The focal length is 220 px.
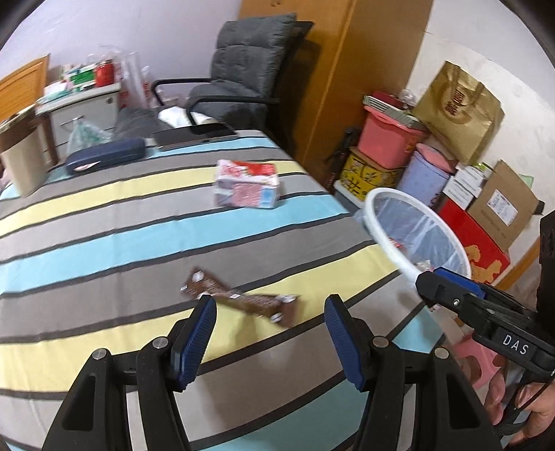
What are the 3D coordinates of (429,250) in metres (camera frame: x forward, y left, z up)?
(0.394, -0.328, -0.048)

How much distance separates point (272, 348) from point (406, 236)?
0.407 metres

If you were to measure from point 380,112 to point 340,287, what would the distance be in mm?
765

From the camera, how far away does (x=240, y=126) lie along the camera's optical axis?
1.903ft

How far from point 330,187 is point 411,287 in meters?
0.803

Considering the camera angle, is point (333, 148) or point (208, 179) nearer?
point (208, 179)

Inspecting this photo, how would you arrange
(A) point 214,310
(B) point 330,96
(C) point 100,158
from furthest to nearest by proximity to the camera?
(B) point 330,96
(C) point 100,158
(A) point 214,310

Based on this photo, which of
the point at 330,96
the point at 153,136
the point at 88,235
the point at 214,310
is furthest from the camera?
the point at 330,96

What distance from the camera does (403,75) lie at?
0.729m

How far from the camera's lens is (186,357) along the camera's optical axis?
0.065 metres

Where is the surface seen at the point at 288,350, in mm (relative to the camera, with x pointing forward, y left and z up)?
(146, -8, -93)

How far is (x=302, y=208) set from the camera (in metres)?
0.277

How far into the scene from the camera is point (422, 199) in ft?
2.496

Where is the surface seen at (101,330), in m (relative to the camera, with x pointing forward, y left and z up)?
(0.114, 0.134, -0.077)

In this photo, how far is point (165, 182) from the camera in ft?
0.859

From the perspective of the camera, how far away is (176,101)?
0.933 metres

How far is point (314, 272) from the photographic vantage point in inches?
8.20

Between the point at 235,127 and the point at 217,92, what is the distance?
181mm

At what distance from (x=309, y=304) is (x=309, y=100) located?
0.712 metres

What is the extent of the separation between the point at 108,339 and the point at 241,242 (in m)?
0.153

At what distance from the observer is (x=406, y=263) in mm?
243

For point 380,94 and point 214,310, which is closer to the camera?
point 214,310
